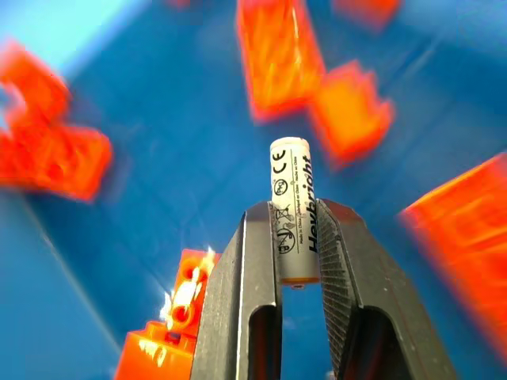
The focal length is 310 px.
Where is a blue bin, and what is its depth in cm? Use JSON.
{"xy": [87, 271], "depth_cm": 15.4}
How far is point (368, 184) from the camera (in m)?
0.13
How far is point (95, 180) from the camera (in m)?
0.16
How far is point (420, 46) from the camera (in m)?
0.15
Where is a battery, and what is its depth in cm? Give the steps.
Pixel: (293, 195)
Edge pixels: (290, 137), (297, 287)
Size in the image = sqrt((297 - 290)^2 + (287 - 137)^2) = 150 px
Real size ≈ 5.1 cm
Depth = focal length * real size / size in the image = 310 * 5.1 / 150 = 10.5 cm
